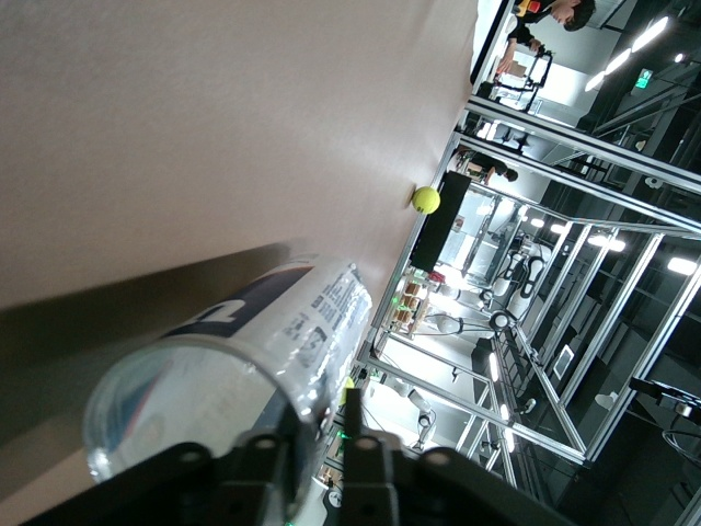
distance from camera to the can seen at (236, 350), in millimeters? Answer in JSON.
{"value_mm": 133}

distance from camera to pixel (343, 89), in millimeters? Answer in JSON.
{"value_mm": 289}

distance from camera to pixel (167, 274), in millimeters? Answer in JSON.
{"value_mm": 180}

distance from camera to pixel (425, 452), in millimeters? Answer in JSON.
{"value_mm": 115}

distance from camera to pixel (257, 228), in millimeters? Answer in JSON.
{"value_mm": 250}

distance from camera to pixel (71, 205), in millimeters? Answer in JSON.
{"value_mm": 121}

